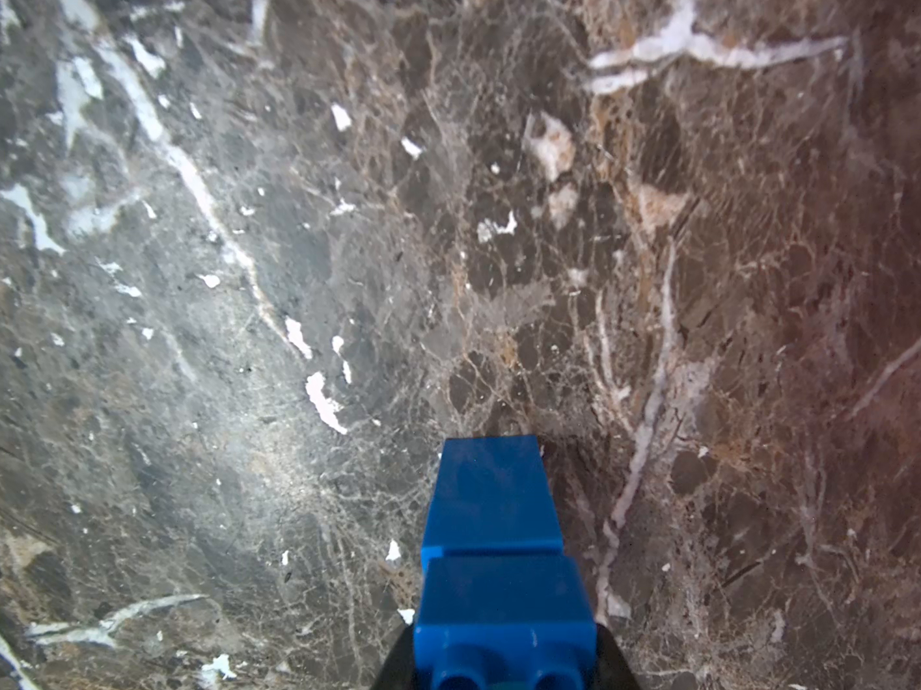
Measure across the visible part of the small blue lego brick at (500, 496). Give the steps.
Physical size ≈ 3.1 cm
Opposite edges: (430, 505), (549, 490)
Size in the image = √((549 − 430)² + (505 − 490)²) = 120 px
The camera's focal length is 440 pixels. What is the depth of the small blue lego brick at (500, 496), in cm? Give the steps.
Distance from the camera = focal length × physical size / size in the image = 440 × 3.1 / 120 = 11.4 cm
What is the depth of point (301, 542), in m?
0.16
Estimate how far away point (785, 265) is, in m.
0.14
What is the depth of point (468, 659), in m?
0.07
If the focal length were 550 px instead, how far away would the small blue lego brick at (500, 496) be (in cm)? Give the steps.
Distance from the camera = focal length × physical size / size in the image = 550 × 3.1 / 120 = 14.2 cm
